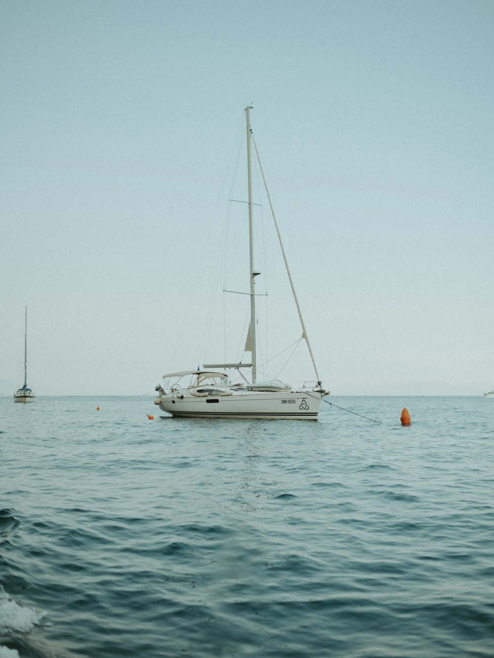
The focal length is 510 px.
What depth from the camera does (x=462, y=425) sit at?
41.4 metres

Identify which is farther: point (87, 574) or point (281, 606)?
point (87, 574)

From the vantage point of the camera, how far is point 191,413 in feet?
123

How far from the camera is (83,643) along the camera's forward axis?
4523 mm

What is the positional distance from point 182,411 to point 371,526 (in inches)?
1204

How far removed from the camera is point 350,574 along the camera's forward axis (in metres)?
6.32

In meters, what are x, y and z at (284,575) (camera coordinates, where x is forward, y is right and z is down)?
(6.25, 0.46, 3.02)

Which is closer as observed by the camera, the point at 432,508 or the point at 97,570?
the point at 97,570

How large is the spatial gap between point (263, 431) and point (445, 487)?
1572cm

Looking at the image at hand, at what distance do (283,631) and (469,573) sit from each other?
2.89 metres

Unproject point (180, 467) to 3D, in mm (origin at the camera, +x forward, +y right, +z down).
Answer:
(15742, -2048, 4278)

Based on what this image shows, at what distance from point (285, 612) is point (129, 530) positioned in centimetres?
391

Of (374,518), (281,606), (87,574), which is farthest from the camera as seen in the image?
(374,518)

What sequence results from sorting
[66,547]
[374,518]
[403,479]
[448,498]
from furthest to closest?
[403,479]
[448,498]
[374,518]
[66,547]

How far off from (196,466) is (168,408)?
23964mm

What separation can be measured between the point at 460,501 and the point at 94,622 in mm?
8423

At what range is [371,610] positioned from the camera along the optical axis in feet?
17.2

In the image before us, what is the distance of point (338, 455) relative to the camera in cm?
1889

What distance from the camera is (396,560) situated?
6848mm

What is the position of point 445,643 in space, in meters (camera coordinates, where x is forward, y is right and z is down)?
(4.55, 1.77, 2.80)

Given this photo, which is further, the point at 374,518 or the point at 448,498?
the point at 448,498

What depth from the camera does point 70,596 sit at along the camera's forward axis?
18.4 feet

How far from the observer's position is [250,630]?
15.6ft
